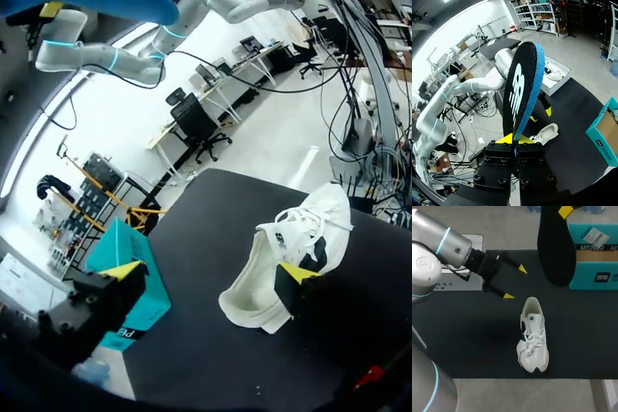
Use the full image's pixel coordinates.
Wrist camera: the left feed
What's the camera depth reading for the shoe at x=298, y=249?
(a) 21 centimetres (b) 12 centimetres (c) 36 centimetres (d) 7 centimetres
(a) 21 centimetres
Pixel x=225, y=134 vs pixel x=339, y=86: is the first one farther from the camera?
(a) No (b) Yes
(b) Yes
Now find how far pixel x=138, y=274 is from the shoe at x=298, y=249.
(a) 39 centimetres (b) 20 centimetres
(b) 20 centimetres
Pixel x=308, y=148 is it farther from camera than pixel x=89, y=235?
(a) Yes (b) No
(b) No
Range to pixel x=149, y=121?
(a) 422 centimetres (b) 278 centimetres
(b) 278 centimetres
What's the distance between pixel x=339, y=86 and pixel x=149, y=121?
(a) 309 centimetres (b) 538 centimetres (c) 936 centimetres
(a) 309 centimetres
